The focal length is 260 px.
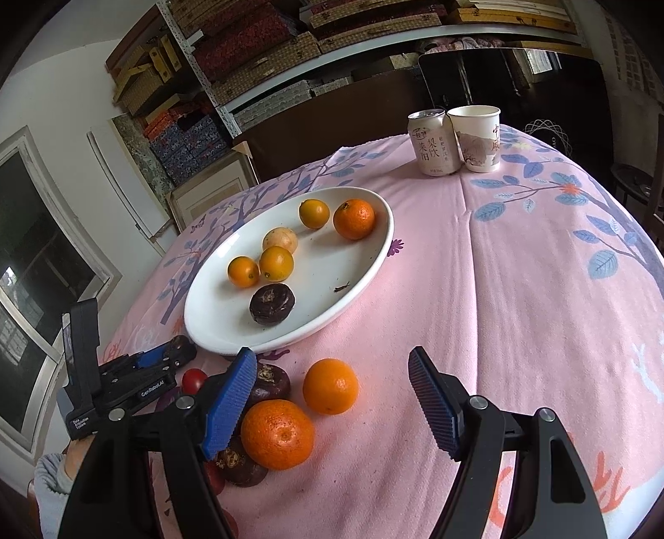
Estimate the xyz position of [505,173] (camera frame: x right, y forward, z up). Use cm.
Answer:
(22.1, 26.1, 12.7)

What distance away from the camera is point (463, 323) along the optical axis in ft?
0.535

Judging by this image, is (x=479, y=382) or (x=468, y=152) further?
(x=468, y=152)

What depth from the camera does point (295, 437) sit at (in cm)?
12.4

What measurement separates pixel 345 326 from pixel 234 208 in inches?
18.55

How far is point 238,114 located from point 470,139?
1.191 m

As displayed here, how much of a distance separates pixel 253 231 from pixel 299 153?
88.0 centimetres

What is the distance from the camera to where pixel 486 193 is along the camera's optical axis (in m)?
0.251

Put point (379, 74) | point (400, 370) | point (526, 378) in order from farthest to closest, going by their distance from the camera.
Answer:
point (379, 74) → point (400, 370) → point (526, 378)

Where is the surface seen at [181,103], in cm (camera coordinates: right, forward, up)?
(-93.3, 116.0, 105.4)

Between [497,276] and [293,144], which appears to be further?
[293,144]

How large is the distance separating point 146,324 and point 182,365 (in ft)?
0.686

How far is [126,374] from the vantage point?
0.663 feet

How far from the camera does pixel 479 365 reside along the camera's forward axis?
13.5cm

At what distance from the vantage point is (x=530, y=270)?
0.525ft

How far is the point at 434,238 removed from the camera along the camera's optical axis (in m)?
0.238

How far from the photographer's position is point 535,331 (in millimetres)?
128

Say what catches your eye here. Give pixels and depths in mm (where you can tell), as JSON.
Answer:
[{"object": "loose tangerines", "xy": [277, 434], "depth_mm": 121}, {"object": "white plate", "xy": [366, 287]}]
